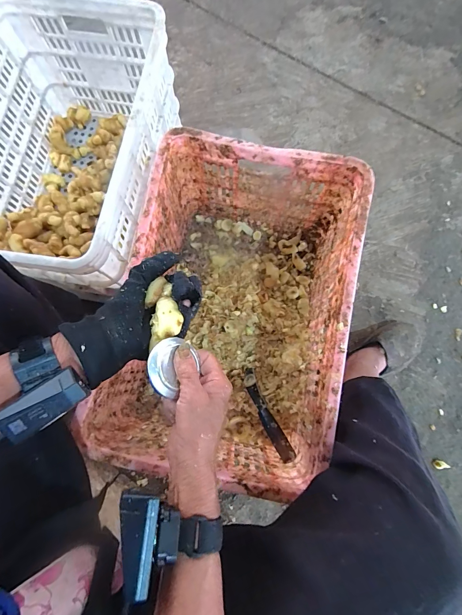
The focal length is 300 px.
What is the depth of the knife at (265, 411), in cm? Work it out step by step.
Edge pixels: (244, 370), (291, 461)
True span parallel to the image plane ≈ 18.8 cm
Apparent span = √((291 - 244)² + (461 - 370)²) = 102 px
Distance from the camera = focal length · true span / apparent span = 300 · 18.8 / 102 = 55.3 cm
